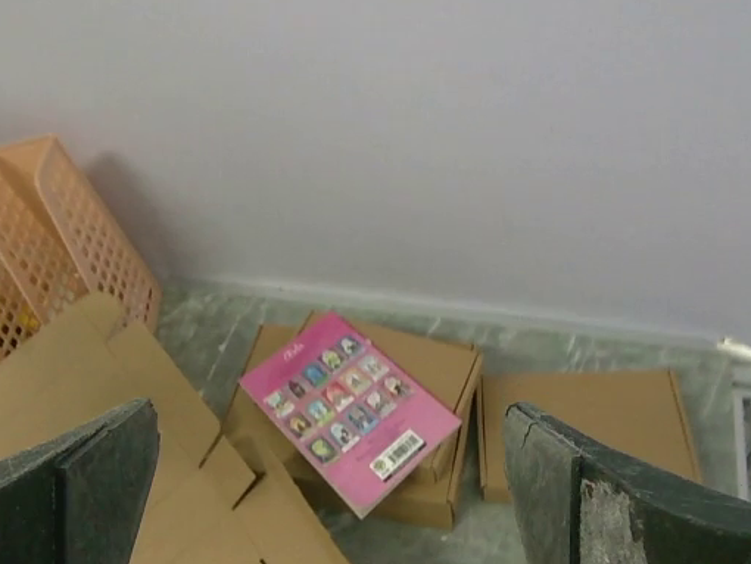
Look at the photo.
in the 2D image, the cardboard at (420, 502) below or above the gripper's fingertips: below
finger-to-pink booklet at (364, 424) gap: 16 in
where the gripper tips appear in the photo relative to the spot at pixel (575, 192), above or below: below
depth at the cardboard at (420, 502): 22 in
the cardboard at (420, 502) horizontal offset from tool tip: 3 in to the right
